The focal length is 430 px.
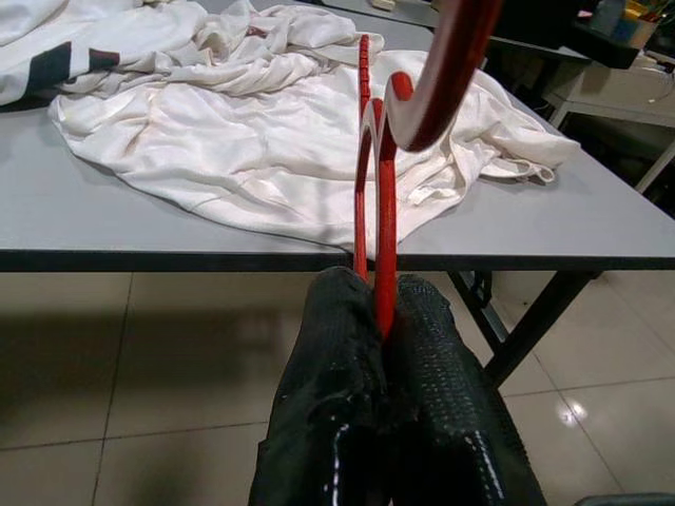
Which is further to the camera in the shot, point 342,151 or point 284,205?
point 342,151

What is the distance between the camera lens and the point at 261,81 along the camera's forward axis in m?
0.407

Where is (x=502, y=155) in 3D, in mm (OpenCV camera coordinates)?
(170, -95, 436)

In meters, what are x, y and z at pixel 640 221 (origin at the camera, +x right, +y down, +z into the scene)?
(0.312, -0.027, 0.434)

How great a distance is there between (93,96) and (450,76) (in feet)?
1.186

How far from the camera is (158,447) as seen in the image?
0.817 meters

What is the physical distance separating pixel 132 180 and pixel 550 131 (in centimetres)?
51.3

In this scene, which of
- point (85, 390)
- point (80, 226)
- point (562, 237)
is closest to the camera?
point (80, 226)

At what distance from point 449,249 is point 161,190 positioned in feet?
0.676

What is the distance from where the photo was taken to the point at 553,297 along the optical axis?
0.509 metres

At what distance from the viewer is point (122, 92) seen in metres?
0.340

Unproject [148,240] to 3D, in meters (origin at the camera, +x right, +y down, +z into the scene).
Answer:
(-0.113, -0.004, 0.252)

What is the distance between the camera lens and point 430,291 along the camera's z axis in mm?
81

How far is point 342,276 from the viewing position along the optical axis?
82mm

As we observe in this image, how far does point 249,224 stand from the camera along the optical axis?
27.6cm

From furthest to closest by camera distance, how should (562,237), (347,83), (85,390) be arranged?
(85,390), (347,83), (562,237)

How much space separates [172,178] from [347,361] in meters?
0.259

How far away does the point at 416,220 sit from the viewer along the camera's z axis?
12.87 inches

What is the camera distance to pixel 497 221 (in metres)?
0.362

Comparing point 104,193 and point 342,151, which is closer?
point 104,193

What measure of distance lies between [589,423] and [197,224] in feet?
3.785

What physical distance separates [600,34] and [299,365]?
4.214 ft

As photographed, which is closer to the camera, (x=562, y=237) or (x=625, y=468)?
(x=562, y=237)
